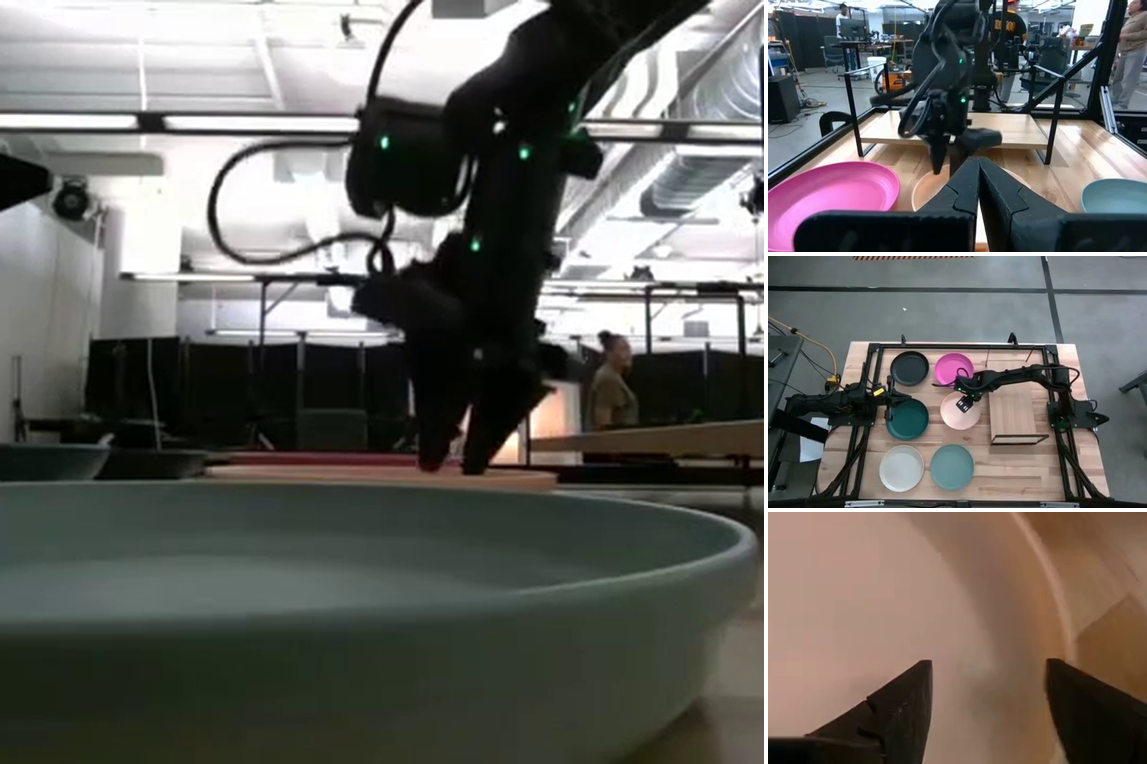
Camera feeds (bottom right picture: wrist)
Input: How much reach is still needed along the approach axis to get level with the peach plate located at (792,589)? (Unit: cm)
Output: 3.1 centimetres.
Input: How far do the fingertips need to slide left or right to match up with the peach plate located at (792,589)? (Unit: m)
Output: Left: 0.082 metres.
